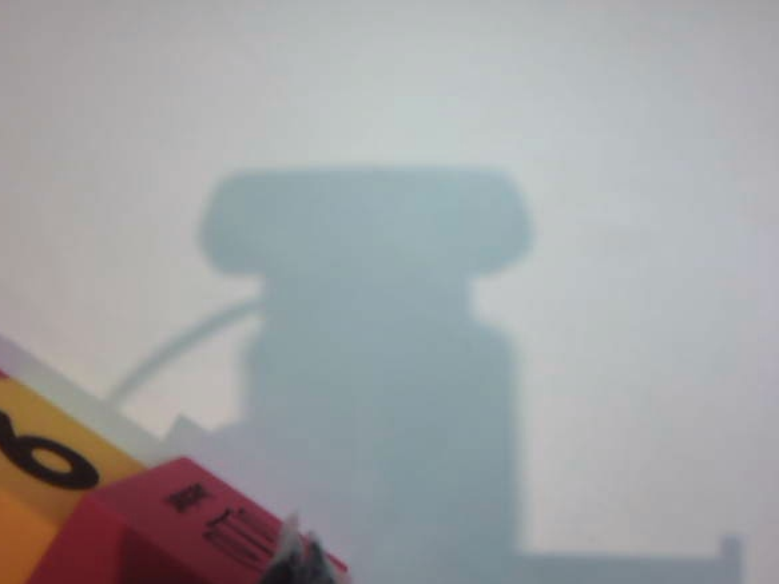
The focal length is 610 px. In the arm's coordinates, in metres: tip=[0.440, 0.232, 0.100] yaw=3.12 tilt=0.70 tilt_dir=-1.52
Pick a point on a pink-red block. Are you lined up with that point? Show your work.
Pink-red block: at (178, 533)
Where the gripper would land if it went straight down: (340, 499)
Error right in the picture ≈ -0.026 m
Error up in the picture ≈ -0.001 m
Picture right, in the arm's axes = (cos(yaw), sin(yaw)) = (cos(3.12), sin(3.12)) = (-1.000, 0.022)
Picture up, in the arm's axes = (-sin(yaw), cos(yaw)) = (-0.022, -1.000)
Move = error right · picture right + error up · picture up = -0.026 · (-1.000, 0.022) + (-0.001) · (-0.022, -1.000) = (0.026, 0.000) m
New position = tip + move = (0.440, 0.232) + (0.026, 0.000) = (0.466, 0.232) m
Length of the move = √(0.026² + 0.000²) = 0.026 m
Lined up (within 0.02 m)? 0.026 ≥ 0.02, so no
